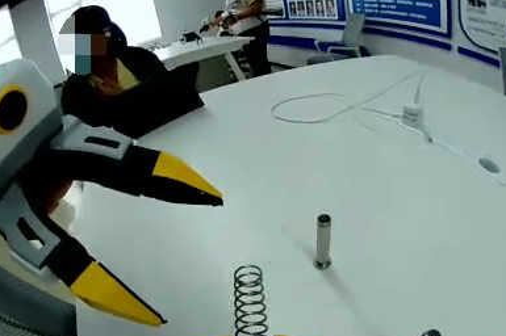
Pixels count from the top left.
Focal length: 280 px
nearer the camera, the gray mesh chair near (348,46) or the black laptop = The black laptop
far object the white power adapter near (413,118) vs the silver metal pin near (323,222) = The white power adapter
